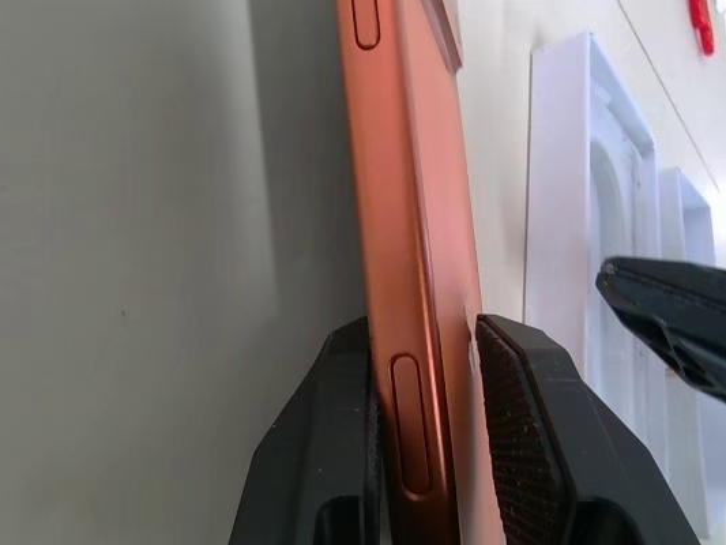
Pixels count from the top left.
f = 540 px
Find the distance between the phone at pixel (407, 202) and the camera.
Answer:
7.0 cm
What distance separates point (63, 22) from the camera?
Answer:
7.9 cm
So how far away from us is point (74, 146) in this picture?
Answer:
7.7 cm
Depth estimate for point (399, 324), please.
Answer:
7.0 cm
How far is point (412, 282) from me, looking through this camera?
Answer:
7.0 cm
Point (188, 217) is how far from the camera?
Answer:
8.7 cm
